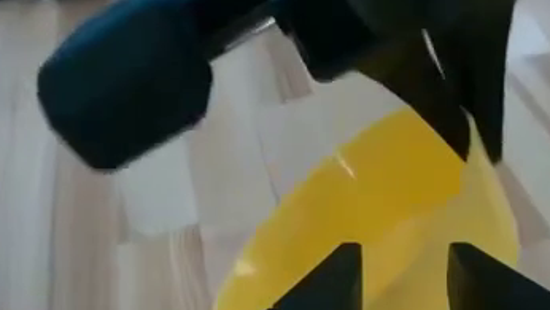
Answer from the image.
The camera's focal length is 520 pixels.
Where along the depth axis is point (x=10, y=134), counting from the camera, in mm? 378 mm
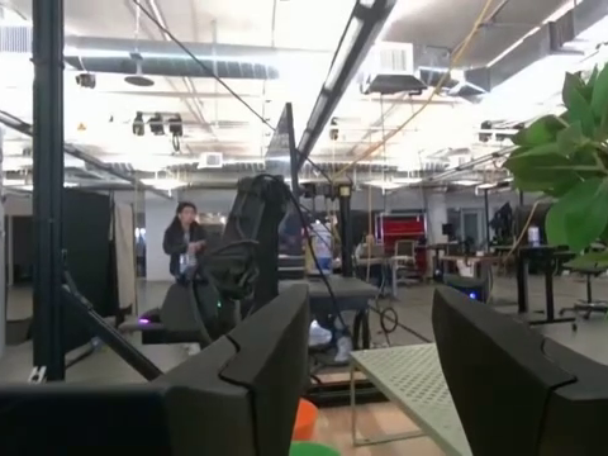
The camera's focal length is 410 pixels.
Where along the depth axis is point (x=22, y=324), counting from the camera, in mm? 4278 mm
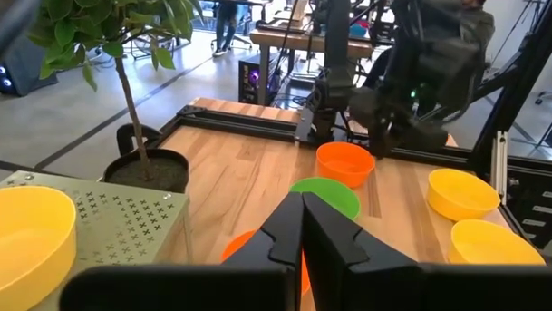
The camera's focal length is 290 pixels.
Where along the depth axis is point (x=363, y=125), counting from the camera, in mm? 457 mm
